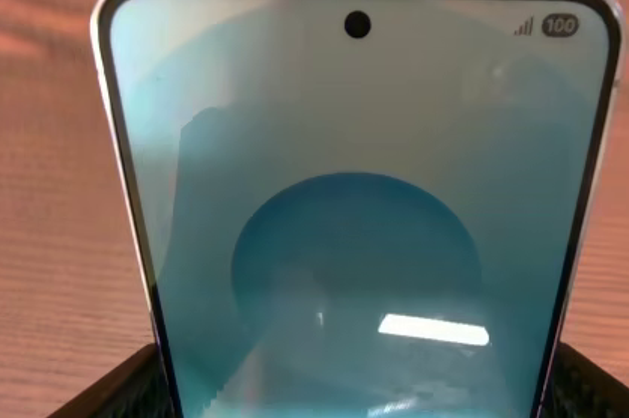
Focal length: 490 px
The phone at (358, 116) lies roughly 0.05 m from the fingertips.
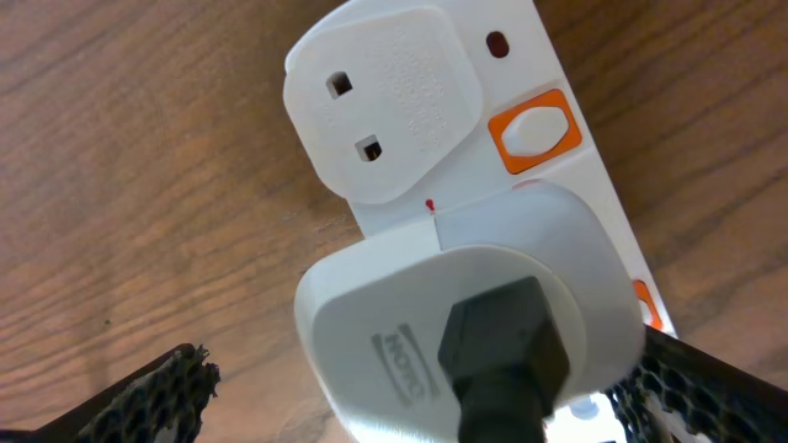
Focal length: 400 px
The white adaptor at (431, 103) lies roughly 0.06 m from the fingertips.
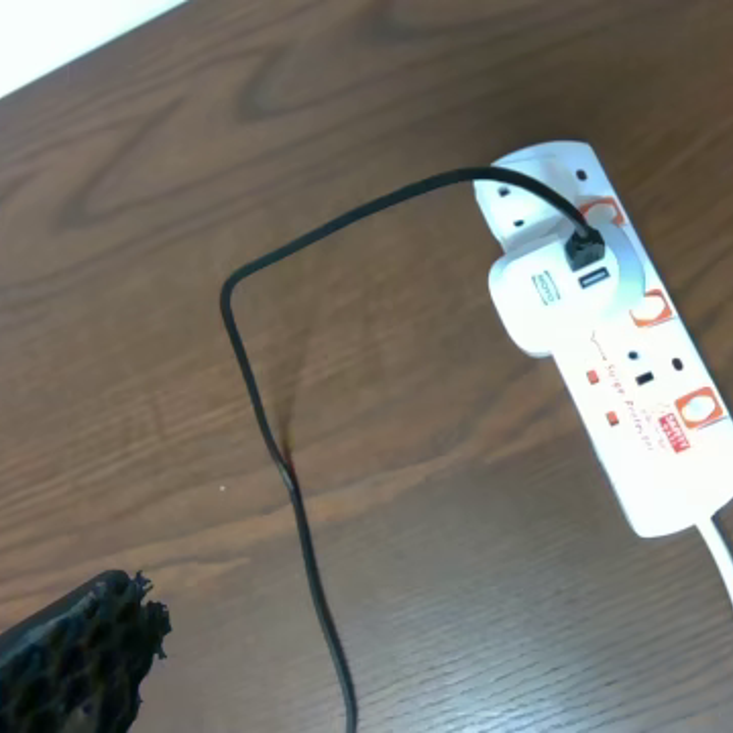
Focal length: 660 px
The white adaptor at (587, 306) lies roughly 0.22 m from the fingertips.
